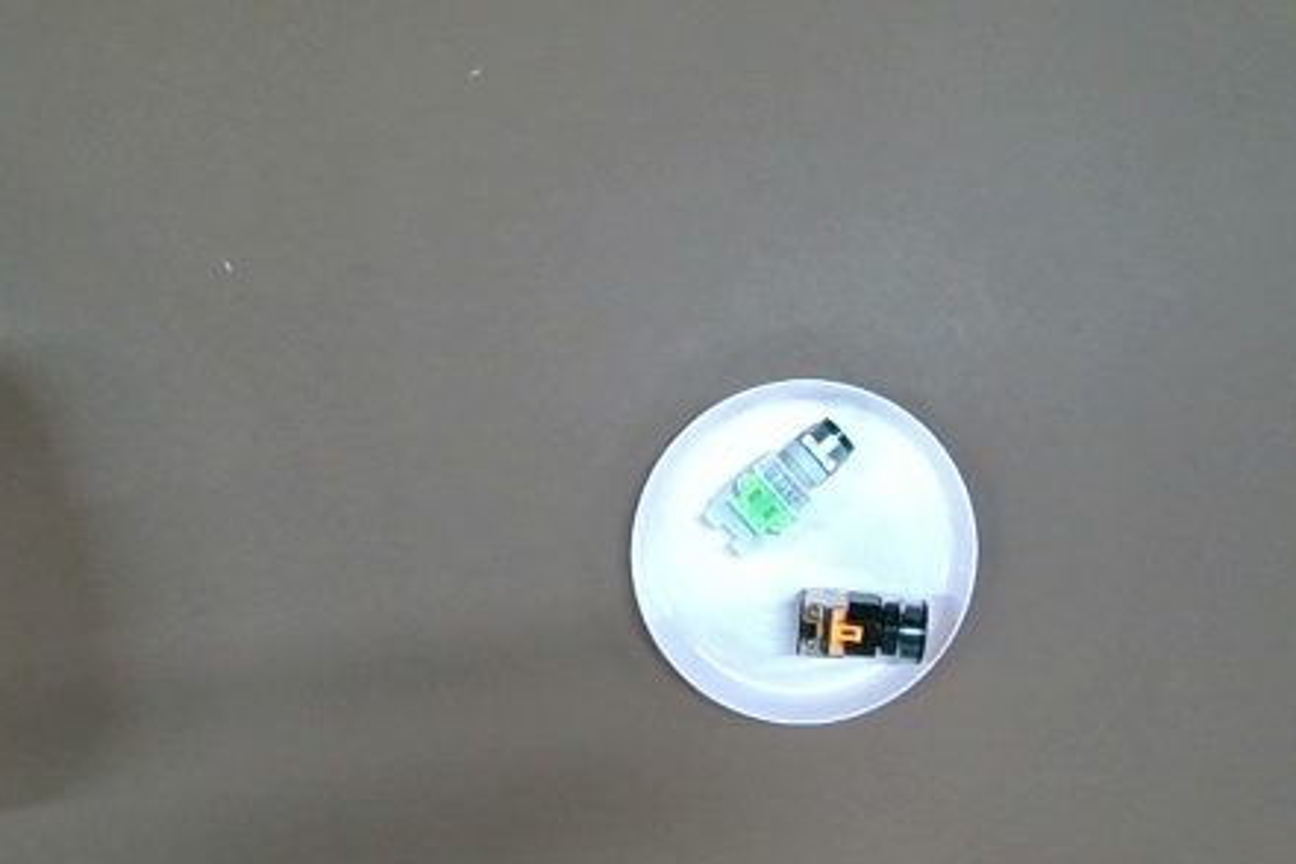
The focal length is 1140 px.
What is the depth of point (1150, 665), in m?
0.626
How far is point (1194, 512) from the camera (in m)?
0.616
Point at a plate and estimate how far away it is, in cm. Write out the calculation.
Pixel: (888, 527)
Edges: (633, 552), (977, 552)
Size in the image = 977 - 633 = 344 px
Actual size ≈ 18.5 cm
Distance = focal length · actual size / size in the image = 1140 · 18.5 / 344 = 61.3 cm
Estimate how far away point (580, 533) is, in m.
0.622
